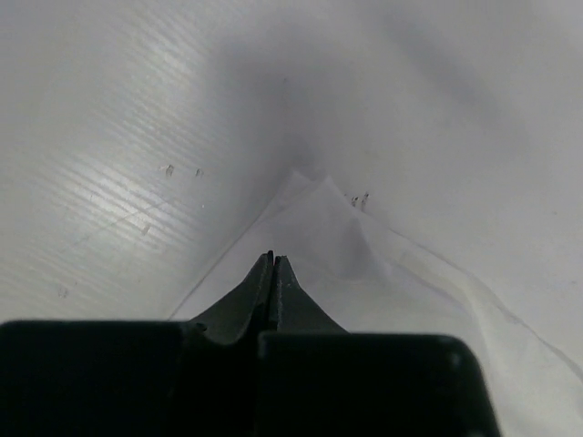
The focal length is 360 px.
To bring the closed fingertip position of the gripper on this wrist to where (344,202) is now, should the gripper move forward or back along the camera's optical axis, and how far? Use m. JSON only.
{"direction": "forward", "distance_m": 0.027}

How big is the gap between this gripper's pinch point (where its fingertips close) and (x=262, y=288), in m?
0.045

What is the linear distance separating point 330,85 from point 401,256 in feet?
0.316

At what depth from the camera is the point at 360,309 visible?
199mm

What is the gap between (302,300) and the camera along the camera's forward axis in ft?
0.312

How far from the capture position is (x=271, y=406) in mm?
29

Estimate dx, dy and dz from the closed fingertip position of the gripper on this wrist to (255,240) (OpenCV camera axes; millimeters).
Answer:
(-11, -8, 27)

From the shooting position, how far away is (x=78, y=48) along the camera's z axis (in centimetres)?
13.7

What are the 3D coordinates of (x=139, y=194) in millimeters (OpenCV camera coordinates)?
(-68, -12, 160)

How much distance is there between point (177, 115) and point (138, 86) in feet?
0.060

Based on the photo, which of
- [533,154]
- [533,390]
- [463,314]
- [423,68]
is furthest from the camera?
[533,390]

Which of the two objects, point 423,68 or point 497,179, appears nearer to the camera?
point 423,68

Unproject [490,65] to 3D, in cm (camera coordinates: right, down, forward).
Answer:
(9.3, -7.2, 16.3)

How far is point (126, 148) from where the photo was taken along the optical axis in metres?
0.153

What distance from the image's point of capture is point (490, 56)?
16.1 cm

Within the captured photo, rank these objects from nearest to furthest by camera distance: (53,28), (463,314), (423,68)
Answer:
(53,28) < (423,68) < (463,314)

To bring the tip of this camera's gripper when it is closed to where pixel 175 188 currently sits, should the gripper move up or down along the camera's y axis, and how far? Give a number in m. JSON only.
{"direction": "up", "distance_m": 0.033}

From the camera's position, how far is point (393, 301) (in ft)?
0.659

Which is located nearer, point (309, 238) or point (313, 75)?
point (313, 75)

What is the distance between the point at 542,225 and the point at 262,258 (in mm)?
165

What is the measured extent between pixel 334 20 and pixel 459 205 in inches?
4.36

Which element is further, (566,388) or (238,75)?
(566,388)

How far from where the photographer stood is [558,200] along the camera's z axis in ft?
0.639

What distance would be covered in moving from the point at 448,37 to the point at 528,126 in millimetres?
63

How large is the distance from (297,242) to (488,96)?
0.379ft

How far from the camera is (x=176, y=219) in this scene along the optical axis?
0.548 feet

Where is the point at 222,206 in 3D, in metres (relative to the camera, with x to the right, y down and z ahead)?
(-0.032, -0.007, 0.168)
